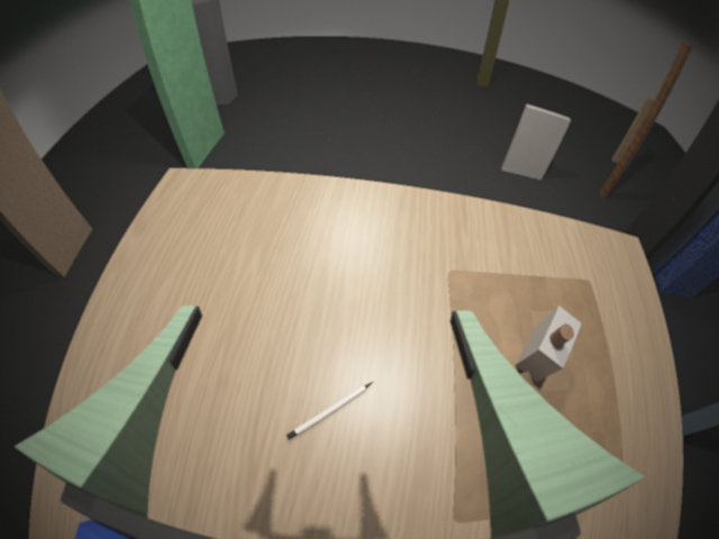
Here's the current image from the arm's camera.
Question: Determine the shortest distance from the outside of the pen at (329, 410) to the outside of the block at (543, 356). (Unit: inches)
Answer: 8.2 inches

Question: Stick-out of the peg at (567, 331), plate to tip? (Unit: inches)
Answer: 1.1 inches

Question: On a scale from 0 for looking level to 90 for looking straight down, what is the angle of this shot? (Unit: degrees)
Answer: 57°

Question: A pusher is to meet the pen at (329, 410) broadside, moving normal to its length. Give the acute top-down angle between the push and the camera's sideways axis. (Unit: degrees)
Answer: 52°

